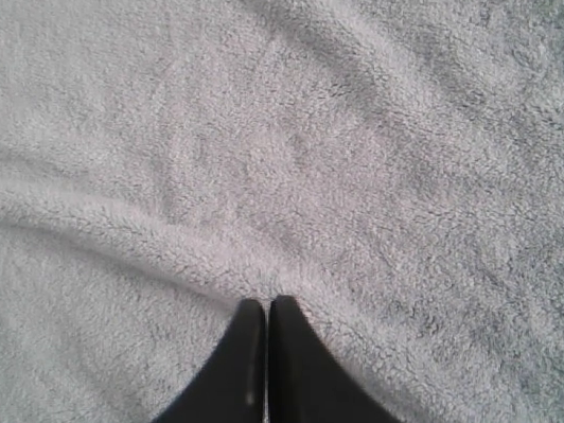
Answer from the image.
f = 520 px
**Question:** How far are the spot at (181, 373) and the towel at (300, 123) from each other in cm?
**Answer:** 11.6 cm.

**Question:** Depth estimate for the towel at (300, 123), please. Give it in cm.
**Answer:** 22.4 cm.

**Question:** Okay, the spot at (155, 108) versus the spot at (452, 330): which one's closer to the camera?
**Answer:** The spot at (452, 330).

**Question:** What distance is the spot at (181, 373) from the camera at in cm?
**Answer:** 21.8 cm.

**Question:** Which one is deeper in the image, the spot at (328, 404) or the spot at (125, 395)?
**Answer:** The spot at (125, 395).

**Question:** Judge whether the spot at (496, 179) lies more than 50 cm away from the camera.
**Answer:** No.

